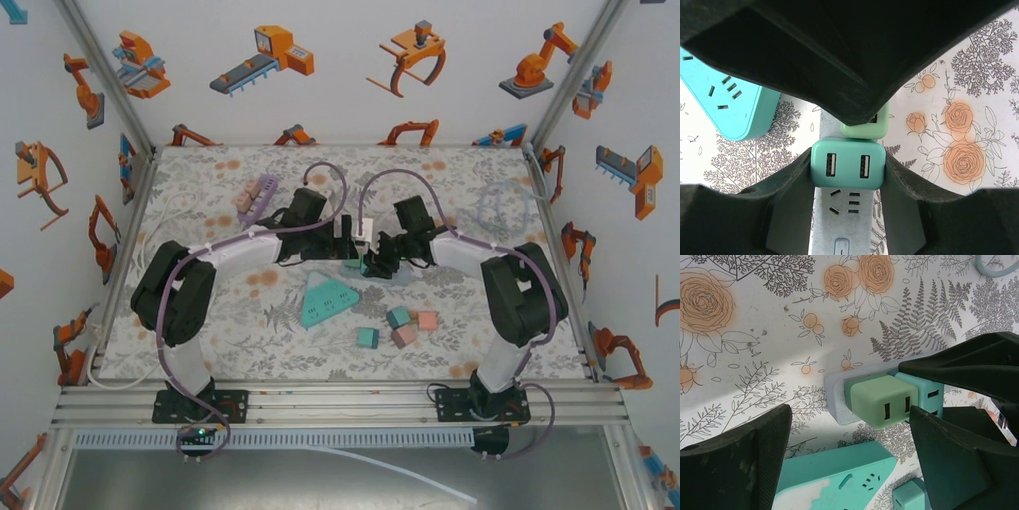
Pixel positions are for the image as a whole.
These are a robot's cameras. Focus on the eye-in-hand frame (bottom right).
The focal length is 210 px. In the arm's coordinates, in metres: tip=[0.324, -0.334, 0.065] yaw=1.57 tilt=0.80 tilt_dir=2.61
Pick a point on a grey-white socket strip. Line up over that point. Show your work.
Grey-white socket strip: at (837, 397)
Spot straight below the gripper: (832, 398)
Error right in the image ≈ 0.003 m
Error up in the image ≈ 0.001 m
Image right, in the arm's axes = (cos(yaw), sin(yaw)) = (cos(1.57), sin(1.57)) = (0.001, 1.000)
Image up, in the arm's axes = (-sin(yaw), cos(yaw)) = (-1.000, 0.001)
Move = error right * image right + error up * image up = 0.003 * (0.001, 1.000) + 0.001 * (-1.000, 0.001) = (-0.001, 0.003) m
Goal = tip + move = (0.324, -0.334) + (-0.001, 0.003) = (0.323, -0.331) m
Length of the move = sqrt((-0.001)^2 + 0.003^2) = 0.003 m
Already lined up (within 0.02 m)? 0.003 < 0.02, so yes
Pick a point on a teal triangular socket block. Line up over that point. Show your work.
Teal triangular socket block: at (839, 478)
Spot straight below the gripper: (832, 398)
Error right in the image ≈ -0.002 m
Error up in the image ≈ -0.067 m
Image right, in the arm's axes = (cos(yaw), sin(yaw)) = (cos(1.57), sin(1.57)) = (0.001, 1.000)
Image up, in the arm's axes = (-sin(yaw), cos(yaw)) = (-1.000, 0.001)
Move = error right * image right + error up * image up = -0.002 * (0.001, 1.000) + (-0.067) * (-1.000, 0.001) = (0.067, -0.002) m
Goal = tip + move = (0.324, -0.334) + (0.067, -0.002) = (0.391, -0.336) m
Length of the move = sqrt(0.067^2 + (-0.002)^2) = 0.067 m
Already lined up (within 0.02 m)? 0.067 >= 0.02, so no
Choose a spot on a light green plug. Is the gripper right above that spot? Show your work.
Light green plug: at (884, 401)
Spot straight below the gripper: (832, 398)
Error right in the image ≈ 0.017 m
Error up in the image ≈ 0.008 m
Image right, in the arm's axes = (cos(yaw), sin(yaw)) = (cos(1.57), sin(1.57)) = (0.001, 1.000)
Image up, in the arm's axes = (-sin(yaw), cos(yaw)) = (-1.000, 0.001)
Move = error right * image right + error up * image up = 0.017 * (0.001, 1.000) + 0.008 * (-1.000, 0.001) = (-0.008, 0.017) m
Goal = tip + move = (0.324, -0.334) + (-0.008, 0.017) = (0.316, -0.317) m
Length of the move = sqrt((-0.008)^2 + 0.017^2) = 0.019 m
Lined up (within 0.02 m)? 0.019 < 0.02, so yes
